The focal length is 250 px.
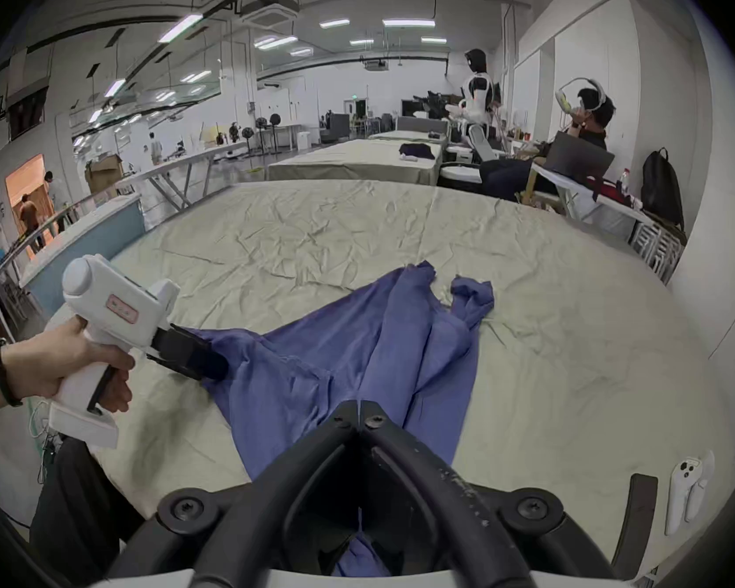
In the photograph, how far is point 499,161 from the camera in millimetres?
1343

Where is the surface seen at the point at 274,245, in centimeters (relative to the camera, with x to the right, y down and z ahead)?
(-22.2, -11.5, 56.0)

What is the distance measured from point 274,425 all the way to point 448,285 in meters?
0.362

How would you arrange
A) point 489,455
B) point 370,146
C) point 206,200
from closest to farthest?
1. point 489,455
2. point 206,200
3. point 370,146

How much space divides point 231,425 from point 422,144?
2.022m

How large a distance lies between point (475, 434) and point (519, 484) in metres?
0.082

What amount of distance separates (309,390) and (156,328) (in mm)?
212

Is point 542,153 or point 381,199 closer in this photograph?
point 381,199

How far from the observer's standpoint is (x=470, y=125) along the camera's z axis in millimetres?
1814

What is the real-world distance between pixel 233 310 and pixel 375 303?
246 millimetres

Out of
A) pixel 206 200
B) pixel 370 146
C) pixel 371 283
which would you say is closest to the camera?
pixel 371 283

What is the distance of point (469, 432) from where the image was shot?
240mm

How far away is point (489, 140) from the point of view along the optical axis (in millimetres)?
1865

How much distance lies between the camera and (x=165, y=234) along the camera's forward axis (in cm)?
66.7

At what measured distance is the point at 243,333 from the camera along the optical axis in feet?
1.140

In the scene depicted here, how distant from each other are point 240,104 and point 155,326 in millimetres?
8785

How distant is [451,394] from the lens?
27.9 centimetres

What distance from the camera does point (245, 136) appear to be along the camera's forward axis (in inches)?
215.93

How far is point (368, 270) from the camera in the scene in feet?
1.576

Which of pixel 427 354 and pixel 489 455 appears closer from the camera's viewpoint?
pixel 489 455

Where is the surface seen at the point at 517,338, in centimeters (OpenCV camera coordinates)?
(23.4, 6.9, 34.2)

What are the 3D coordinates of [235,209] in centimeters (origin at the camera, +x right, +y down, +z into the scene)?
(-47.3, -30.4, 78.4)

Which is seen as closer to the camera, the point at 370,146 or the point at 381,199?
the point at 381,199
